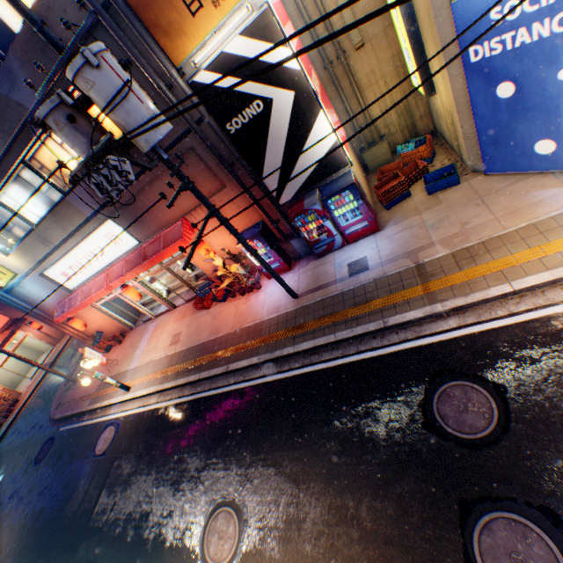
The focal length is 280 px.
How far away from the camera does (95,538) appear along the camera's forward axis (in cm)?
873

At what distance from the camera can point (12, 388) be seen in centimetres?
2406

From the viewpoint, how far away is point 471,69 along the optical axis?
6.43 metres

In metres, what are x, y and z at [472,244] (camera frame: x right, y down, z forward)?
(4.85, -0.93, 7.14)

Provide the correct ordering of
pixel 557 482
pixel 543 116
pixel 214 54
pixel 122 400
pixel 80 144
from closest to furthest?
pixel 557 482, pixel 80 144, pixel 543 116, pixel 214 54, pixel 122 400

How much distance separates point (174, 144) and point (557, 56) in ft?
30.4

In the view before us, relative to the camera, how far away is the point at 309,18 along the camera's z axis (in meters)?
8.88

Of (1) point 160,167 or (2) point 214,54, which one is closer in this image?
(2) point 214,54

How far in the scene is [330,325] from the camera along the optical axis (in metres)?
8.23

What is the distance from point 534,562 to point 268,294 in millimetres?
8856

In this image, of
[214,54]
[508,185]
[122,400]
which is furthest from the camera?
[122,400]

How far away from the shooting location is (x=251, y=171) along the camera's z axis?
8938 mm

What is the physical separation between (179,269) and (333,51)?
11952mm

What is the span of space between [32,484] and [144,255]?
12090mm

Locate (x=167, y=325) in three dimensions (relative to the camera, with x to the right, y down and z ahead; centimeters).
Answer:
(-592, 226, 1462)

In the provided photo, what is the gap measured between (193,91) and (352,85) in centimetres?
573

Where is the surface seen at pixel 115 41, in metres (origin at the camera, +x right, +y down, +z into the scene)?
(-4.18, -6.04, 7.09)

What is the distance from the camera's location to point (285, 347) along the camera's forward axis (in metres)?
8.75

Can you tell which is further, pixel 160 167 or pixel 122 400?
pixel 122 400

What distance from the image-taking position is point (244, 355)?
31.5ft

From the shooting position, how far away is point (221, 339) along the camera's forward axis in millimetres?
10992

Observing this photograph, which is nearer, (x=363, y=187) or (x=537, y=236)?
(x=537, y=236)

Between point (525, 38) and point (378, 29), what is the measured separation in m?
5.31
